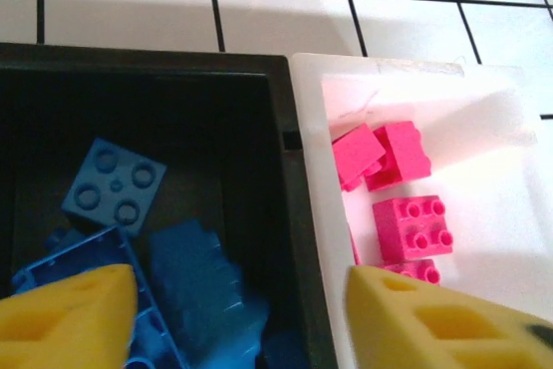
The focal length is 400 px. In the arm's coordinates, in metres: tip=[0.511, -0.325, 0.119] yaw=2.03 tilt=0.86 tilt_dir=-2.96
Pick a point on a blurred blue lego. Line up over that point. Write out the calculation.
Blurred blue lego: at (199, 289)
Spot straight below the gripper: (184, 286)
Error right in the image ≈ 0.005 m
Error up in the image ≈ 0.000 m
Image right, in the arm's axes = (cos(yaw), sin(yaw)) = (cos(2.03), sin(2.03)) = (-0.443, 0.896)
Image up, in the arm's axes = (-sin(yaw), cos(yaw)) = (-0.896, -0.443)
Move = error right × image right + error up × image up = 0.005 × (-0.443, 0.896) + 0.000 × (-0.896, -0.443) = (-0.002, 0.004) m
Target = tip + move = (0.511, -0.325) + (-0.002, 0.004) = (0.509, -0.321) m
Length of the move = √((-0.002)² + 0.004²) = 0.004 m
Lined up already (within 0.02 m)? 0.004 < 0.02, so yes
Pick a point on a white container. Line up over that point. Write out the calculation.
White container: at (394, 72)
Spot straight below the gripper: (184, 286)
Error right in the image ≈ 0.075 m
Error up in the image ≈ 0.084 m
Image right, in the arm's axes = (cos(yaw), sin(yaw)) = (cos(2.03), sin(2.03)) = (-0.443, 0.896)
Image up, in the arm's axes = (-sin(yaw), cos(yaw)) = (-0.896, -0.443)
Move = error right × image right + error up × image up = 0.075 × (-0.443, 0.896) + 0.084 × (-0.896, -0.443) = (-0.108, 0.030) m
Target = tip + move = (0.511, -0.325) + (-0.108, 0.030) = (0.403, -0.295) m
Length of the move = √((-0.108)² + 0.030²) = 0.112 m
Lined up already (within 0.02 m)? 0.112 ≥ 0.02, so no
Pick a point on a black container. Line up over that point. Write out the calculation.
Black container: at (116, 60)
Spot straight below the gripper: (184, 286)
Error right in the image ≈ -0.035 m
Error up in the image ≈ 0.072 m
Image right, in the arm's axes = (cos(yaw), sin(yaw)) = (cos(2.03), sin(2.03)) = (-0.443, 0.896)
Image up, in the arm's axes = (-sin(yaw), cos(yaw)) = (-0.896, -0.443)
Move = error right × image right + error up × image up = -0.035 × (-0.443, 0.896) + 0.072 × (-0.896, -0.443) = (-0.049, -0.063) m
Target = tip + move = (0.511, -0.325) + (-0.049, -0.063) = (0.462, -0.388) m
Length of the move = √((-0.049)² + (-0.063)²) = 0.080 m
Lined up already (within 0.02 m)? 0.080 ≥ 0.02, so no
